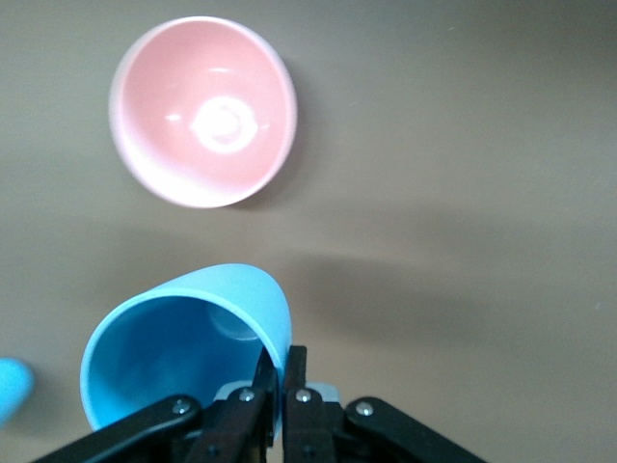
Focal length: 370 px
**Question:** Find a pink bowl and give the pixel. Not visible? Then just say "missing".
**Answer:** (202,112)

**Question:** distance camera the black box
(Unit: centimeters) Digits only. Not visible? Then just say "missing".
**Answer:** missing

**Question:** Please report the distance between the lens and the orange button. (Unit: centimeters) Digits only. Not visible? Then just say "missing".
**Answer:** missing

